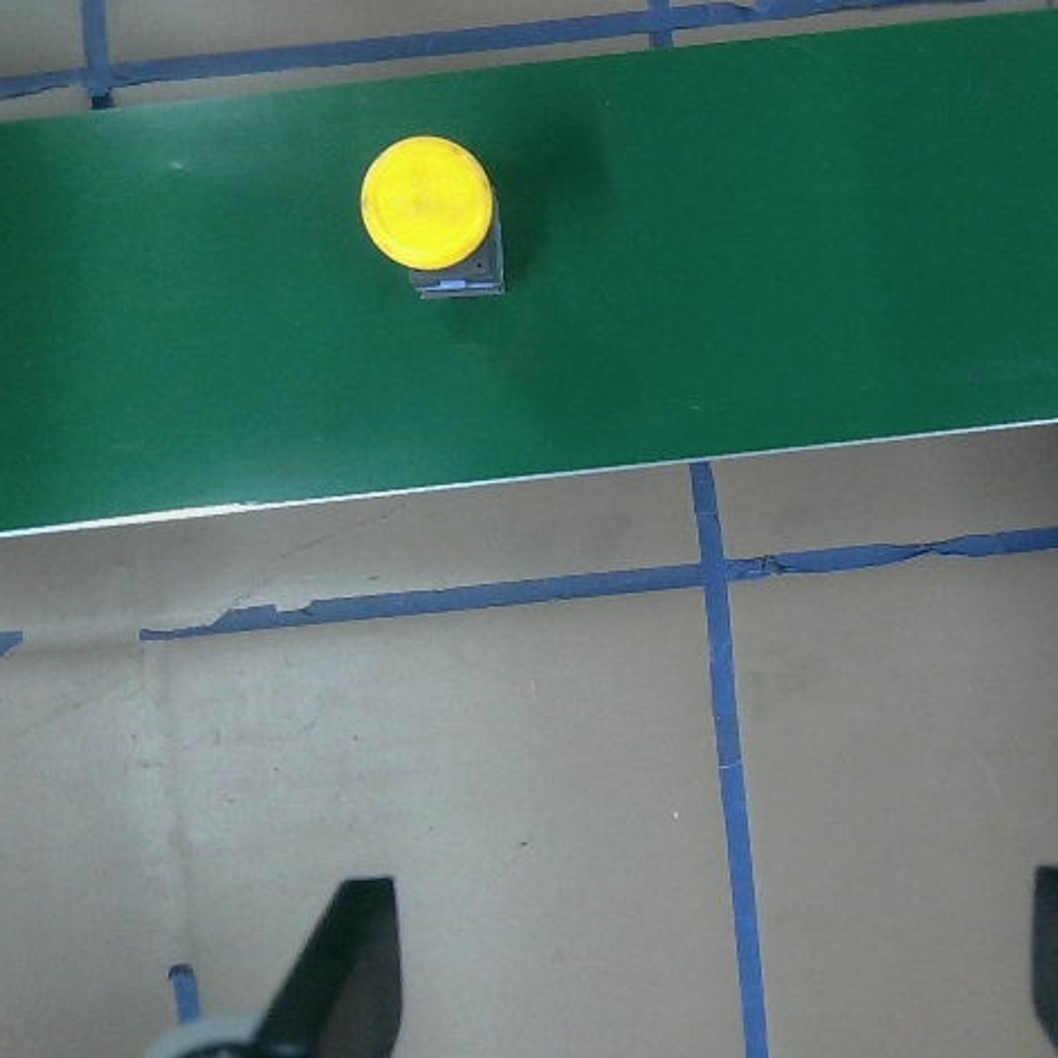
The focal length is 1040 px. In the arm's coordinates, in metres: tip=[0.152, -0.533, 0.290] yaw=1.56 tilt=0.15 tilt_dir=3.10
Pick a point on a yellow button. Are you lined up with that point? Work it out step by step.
Yellow button: pixel (425, 192)
Where the gripper would land: (659, 681)
Error right in the image ≈ -0.072 m
Error up in the image ≈ 0.165 m
Image right, in the arm's axes = (cos(yaw), sin(yaw)) = (cos(1.56), sin(1.56)) = (0.011, 1.000)
Image up, in the arm's axes = (-sin(yaw), cos(yaw)) = (-1.000, 0.011)
Move = error right · image right + error up · image up = -0.072 · (0.011, 1.000) + 0.165 · (-1.000, 0.011) = (-0.166, -0.070) m
Goal = tip + move = (0.152, -0.533) + (-0.166, -0.070) = (-0.014, -0.603) m
Length of the move = √((-0.166)² + (-0.070)²) = 0.180 m
Lined up (within 0.02 m)? 0.180 ≥ 0.02, so no
